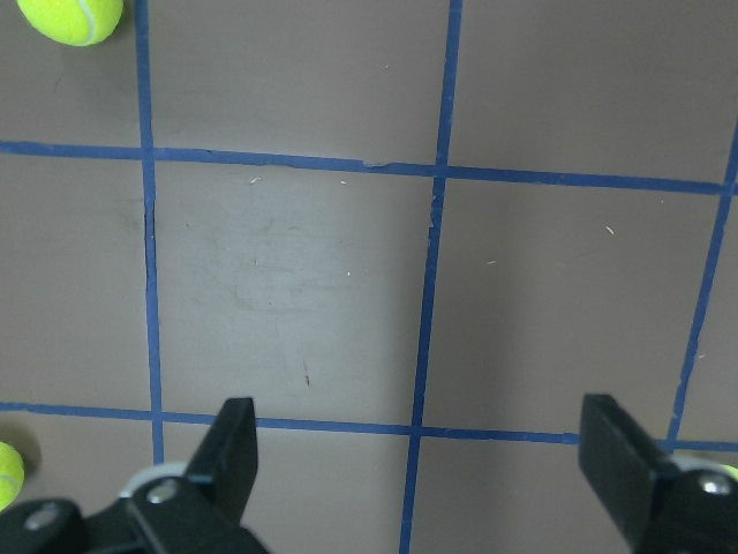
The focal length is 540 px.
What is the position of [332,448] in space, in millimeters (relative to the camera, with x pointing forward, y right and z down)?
(501, -42, 161)

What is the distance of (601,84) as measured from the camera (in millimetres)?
420

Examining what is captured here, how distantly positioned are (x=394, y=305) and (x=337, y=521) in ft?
0.74

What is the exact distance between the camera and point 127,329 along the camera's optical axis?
470 mm

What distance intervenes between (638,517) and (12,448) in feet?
1.82

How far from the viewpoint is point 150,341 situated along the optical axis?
472 mm

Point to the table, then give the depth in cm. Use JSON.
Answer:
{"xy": [421, 451], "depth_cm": 50.2}

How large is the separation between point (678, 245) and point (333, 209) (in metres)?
0.29

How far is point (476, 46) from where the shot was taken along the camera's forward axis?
413mm

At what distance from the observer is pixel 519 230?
1.473ft

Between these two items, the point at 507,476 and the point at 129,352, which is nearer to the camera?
the point at 129,352

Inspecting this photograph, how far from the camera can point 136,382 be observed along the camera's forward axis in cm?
48.3

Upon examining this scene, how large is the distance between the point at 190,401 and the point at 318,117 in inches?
10.83

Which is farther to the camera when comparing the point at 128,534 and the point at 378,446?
the point at 378,446

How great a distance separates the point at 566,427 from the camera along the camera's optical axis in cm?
49.6

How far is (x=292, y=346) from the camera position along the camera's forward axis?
474 millimetres

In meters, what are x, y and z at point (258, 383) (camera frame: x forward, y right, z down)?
(0.484, -0.107, 0.097)

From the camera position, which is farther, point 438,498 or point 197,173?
point 438,498
